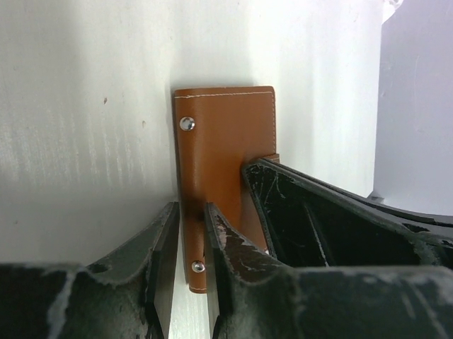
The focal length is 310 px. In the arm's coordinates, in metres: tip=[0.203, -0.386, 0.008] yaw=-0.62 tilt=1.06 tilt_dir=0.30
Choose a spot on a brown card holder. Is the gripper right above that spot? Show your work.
Brown card holder: at (231, 137)
Going straight down, the gripper lands at: (185, 208)
Offset right in the picture ≈ 0.029 m
Offset up in the picture ≈ 0.034 m
Picture right, in the arm's axes = (cos(yaw), sin(yaw)) = (cos(-0.62), sin(-0.62)) = (0.814, -0.581)
Picture up, in the arm's axes = (-sin(yaw), cos(yaw)) = (0.581, 0.814)
Move = offset right × picture right + offset up × picture up = 0.029 × (0.814, -0.581) + 0.034 × (0.581, 0.814) = (0.043, 0.011) m
Target = tip + move = (0.203, -0.386) + (0.043, 0.011) = (0.246, -0.375) m
Length of the move = √(0.043² + 0.011²) = 0.044 m
Lined up (within 0.02 m)? 0.044 ≥ 0.02, so no
